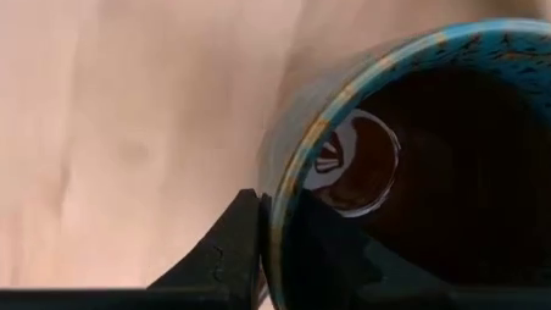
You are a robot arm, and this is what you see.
Prompt: In this photo, does pixel (168, 221) lie less than 13 inches from the point the shot was taken from?
(a) No
(b) Yes
Response: (b)

Prompt: Identify whichever of pixel (249, 200) and pixel (49, 161) lies farther from the camera.
(a) pixel (249, 200)
(b) pixel (49, 161)
Response: (b)

Prompt: What distance separates pixel (34, 242) from the camera?
(a) 13 inches
(b) 4 inches
(c) 7 inches
Response: (c)

Prompt: Depth to pixel (362, 17), please.
(a) 2 inches
(b) 8 inches
(c) 4 inches
Response: (b)

Prompt: Depth to pixel (101, 93), please.
(a) 4 inches
(b) 7 inches
Response: (b)

Prompt: Taking 4.3 inches as the threshold, is pixel (332, 188) beyond it from the camera?
(a) No
(b) Yes
Response: (b)

